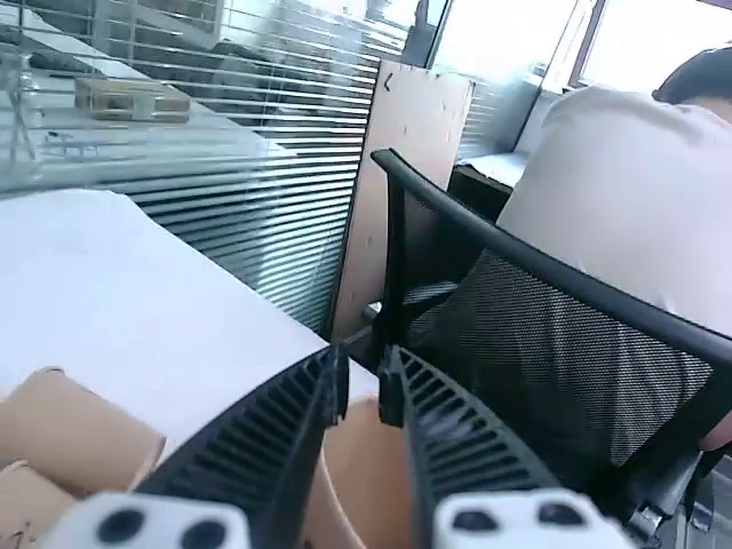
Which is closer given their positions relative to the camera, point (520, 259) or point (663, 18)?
point (520, 259)

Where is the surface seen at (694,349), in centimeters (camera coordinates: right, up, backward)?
(30.5, -7.4, -47.5)

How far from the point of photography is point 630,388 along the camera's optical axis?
56.6 centimetres

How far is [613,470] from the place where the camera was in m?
0.620

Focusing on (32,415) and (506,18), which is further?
(506,18)

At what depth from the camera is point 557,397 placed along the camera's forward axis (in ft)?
2.022

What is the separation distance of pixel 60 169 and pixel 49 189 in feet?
0.103

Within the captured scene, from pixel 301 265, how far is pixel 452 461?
3.861ft

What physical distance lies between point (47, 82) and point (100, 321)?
0.391 meters

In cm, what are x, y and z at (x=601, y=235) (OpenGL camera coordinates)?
(30.8, 4.2, -66.4)

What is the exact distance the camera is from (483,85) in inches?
64.16

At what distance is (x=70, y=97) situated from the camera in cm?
70.5

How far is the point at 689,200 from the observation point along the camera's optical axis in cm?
62.8

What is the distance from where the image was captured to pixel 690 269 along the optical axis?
24.24 inches

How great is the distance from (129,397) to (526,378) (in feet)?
1.454

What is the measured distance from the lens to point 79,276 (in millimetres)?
521

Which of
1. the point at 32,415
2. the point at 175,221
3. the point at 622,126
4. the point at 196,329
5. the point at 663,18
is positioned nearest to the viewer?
the point at 32,415

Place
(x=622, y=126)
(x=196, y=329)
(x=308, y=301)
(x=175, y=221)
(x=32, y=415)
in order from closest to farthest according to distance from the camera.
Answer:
(x=32, y=415) < (x=196, y=329) < (x=622, y=126) < (x=175, y=221) < (x=308, y=301)

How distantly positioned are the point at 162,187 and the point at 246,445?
0.857m

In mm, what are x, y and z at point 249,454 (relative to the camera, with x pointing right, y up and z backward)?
(-19, -33, -92)

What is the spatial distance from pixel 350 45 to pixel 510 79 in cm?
90.0

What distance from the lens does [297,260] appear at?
4.069 feet
